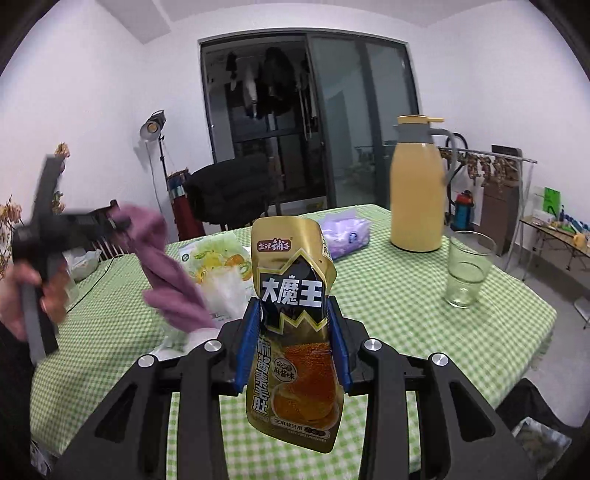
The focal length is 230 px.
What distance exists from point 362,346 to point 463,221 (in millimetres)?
2737

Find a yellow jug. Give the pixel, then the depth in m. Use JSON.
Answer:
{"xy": [417, 191], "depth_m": 0.427}

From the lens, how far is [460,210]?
2028mm

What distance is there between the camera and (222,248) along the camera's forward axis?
37.3cm

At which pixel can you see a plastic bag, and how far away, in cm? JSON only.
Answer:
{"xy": [217, 262], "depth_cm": 36.4}

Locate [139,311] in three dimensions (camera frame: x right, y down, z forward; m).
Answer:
(-0.338, 0.146, 0.400)

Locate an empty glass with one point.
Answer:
(467, 270)

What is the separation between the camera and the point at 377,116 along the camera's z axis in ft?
6.62

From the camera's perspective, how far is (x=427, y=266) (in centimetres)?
41.1

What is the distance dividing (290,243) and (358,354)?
6.8cm

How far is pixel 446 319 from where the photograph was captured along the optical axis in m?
0.27

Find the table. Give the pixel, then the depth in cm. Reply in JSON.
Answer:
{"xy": [406, 313], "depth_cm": 31.0}

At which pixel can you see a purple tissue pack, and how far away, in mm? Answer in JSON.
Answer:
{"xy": [347, 233], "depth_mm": 494}

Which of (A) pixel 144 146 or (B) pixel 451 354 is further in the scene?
(A) pixel 144 146

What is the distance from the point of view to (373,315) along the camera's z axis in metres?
0.32

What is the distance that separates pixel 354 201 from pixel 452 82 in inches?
78.49

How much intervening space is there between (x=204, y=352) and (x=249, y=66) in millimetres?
3429

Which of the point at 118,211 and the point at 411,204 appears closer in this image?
the point at 118,211

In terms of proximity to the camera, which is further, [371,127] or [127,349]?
[371,127]

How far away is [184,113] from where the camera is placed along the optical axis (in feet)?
5.19

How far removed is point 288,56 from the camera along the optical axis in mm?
2215

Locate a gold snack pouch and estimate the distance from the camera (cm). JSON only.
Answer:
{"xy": [291, 316], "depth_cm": 10.7}

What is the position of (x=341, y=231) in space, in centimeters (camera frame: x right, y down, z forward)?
(10.5, -3.1, 49.6)
